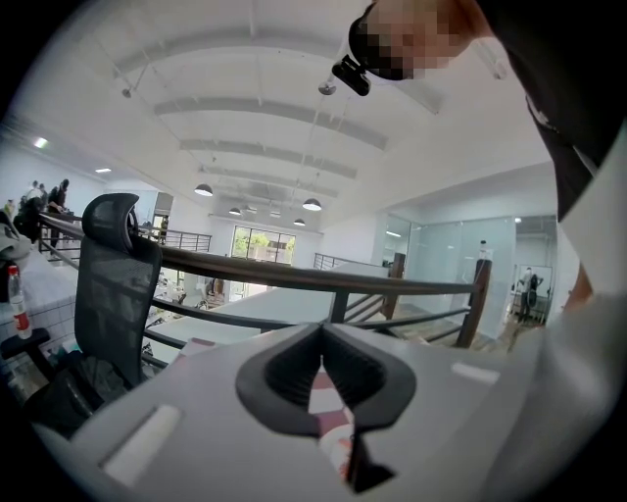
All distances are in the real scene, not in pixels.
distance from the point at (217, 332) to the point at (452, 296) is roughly 4.32 metres
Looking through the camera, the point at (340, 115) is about 2.26 metres away.
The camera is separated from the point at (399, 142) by 2.45 metres.
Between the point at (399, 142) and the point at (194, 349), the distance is 3.93 metres.
